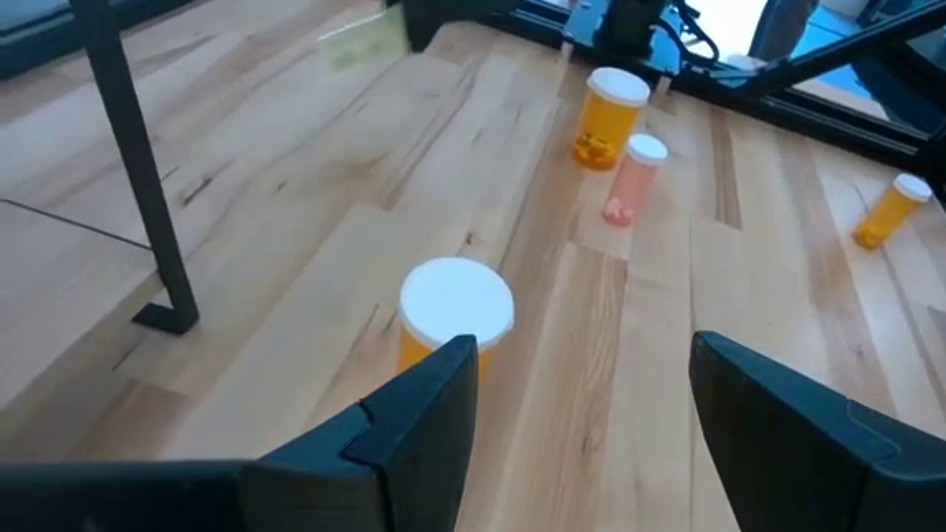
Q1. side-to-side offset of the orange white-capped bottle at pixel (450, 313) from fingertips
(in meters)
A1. 0.043 meters left

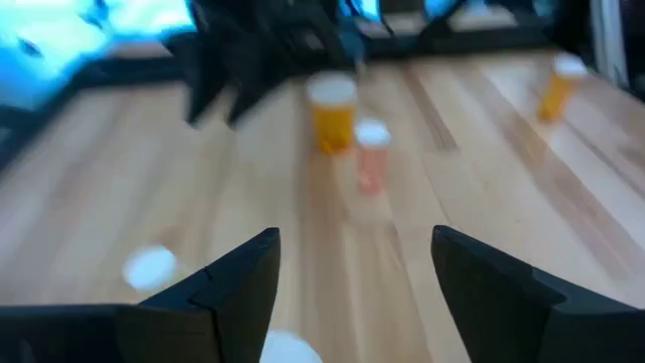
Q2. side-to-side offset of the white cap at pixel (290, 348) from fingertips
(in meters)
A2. 0.026 meters left

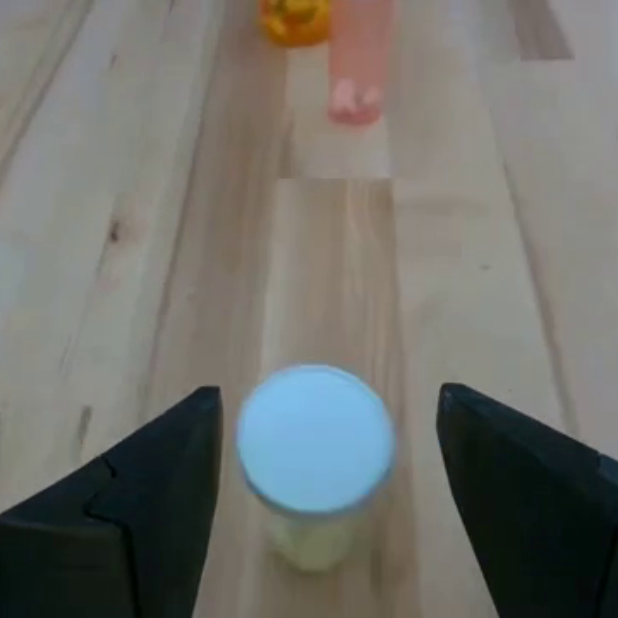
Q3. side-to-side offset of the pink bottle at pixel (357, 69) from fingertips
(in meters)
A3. 0.020 meters right

